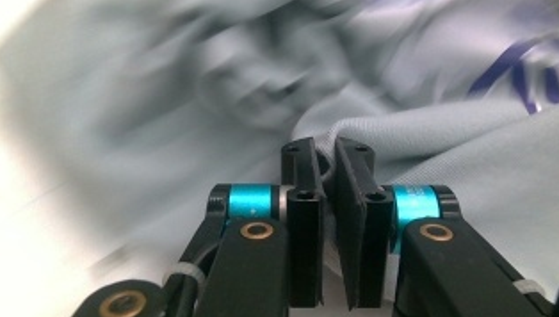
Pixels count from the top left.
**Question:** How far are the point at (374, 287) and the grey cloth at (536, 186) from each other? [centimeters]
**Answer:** Roughly 8.7 cm

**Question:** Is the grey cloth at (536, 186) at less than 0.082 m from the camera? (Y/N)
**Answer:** N

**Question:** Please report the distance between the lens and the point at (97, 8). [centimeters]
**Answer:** Roughly 18.3 cm

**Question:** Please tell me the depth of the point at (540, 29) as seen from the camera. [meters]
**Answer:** Roughly 0.179 m

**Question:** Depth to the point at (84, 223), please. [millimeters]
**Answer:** Roughly 142 mm

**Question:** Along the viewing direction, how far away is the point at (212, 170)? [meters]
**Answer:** Roughly 0.150 m

